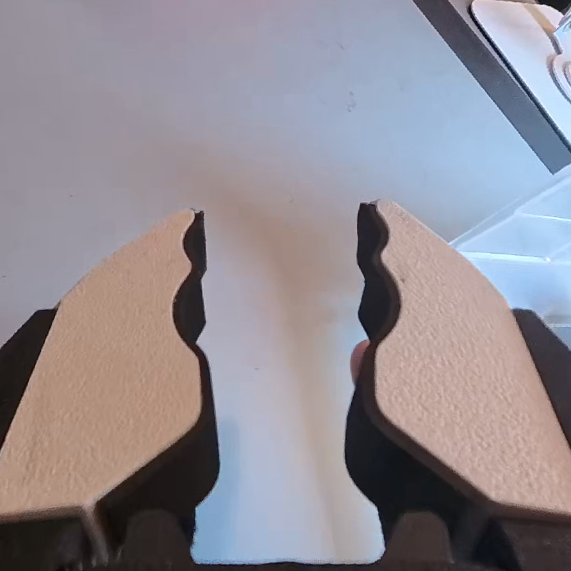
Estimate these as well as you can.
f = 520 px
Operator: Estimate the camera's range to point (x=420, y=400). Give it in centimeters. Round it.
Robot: Roughly 8 centimeters from the viewpoint.
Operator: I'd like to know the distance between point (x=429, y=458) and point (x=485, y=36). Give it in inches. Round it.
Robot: 17 inches or so.
